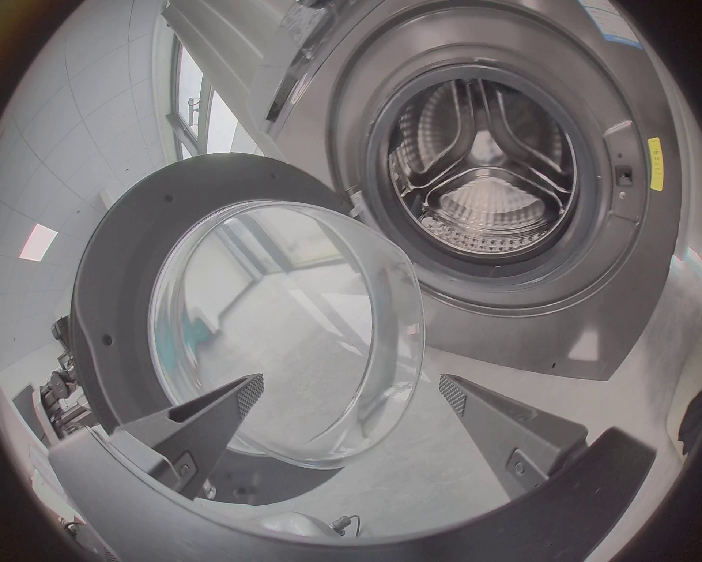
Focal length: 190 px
estimated depth of pixel (434, 317) (centimetres) = 43.4
estimated depth of pixel (406, 228) (centimetres) = 34.2
estimated depth of pixel (382, 211) (centimetres) = 30.9
estimated depth of pixel (340, 169) (centimetres) = 29.8
estimated depth of pixel (435, 169) (centimetres) = 46.6
estimated depth of pixel (477, 271) (centimetres) = 29.9
pixel (340, 129) distance from viewpoint (centimetres) = 23.7
line length pixel (477, 271) to pixel (340, 129) (centimetres) = 32.3
